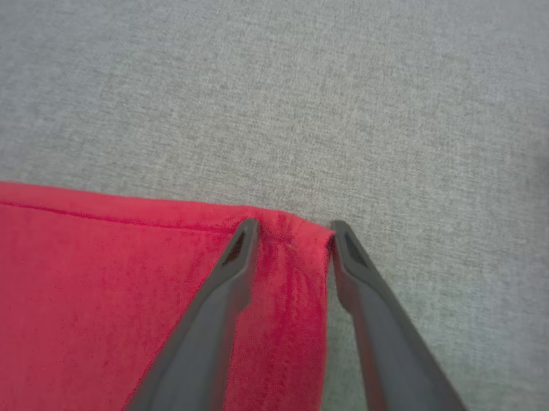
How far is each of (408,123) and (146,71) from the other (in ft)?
0.38

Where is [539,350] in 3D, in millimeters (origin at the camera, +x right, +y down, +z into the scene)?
(96, 53, 96)

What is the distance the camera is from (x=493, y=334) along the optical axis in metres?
0.10

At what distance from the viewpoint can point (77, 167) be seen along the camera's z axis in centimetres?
11.0

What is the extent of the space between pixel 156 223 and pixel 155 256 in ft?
0.04

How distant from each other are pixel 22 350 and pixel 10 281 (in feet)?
0.08

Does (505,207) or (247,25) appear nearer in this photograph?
(505,207)

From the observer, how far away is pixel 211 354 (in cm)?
6.1

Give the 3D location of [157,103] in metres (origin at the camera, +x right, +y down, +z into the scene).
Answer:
(-0.049, -0.043, 0.119)

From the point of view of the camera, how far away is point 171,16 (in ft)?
0.44

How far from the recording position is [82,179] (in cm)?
10.9

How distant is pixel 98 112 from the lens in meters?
0.12

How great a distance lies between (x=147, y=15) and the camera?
13.5 cm

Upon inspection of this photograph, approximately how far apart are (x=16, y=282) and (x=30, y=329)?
0.02 m

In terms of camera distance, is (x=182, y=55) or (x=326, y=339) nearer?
(x=326, y=339)

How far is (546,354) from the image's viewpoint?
9.5 centimetres

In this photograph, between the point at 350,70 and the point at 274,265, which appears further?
the point at 350,70

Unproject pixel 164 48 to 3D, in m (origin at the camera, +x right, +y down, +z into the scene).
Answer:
(-0.050, -0.071, 0.128)

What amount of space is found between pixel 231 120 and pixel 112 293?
79 mm

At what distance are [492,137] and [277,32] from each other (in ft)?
0.36

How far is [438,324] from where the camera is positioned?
9.7cm
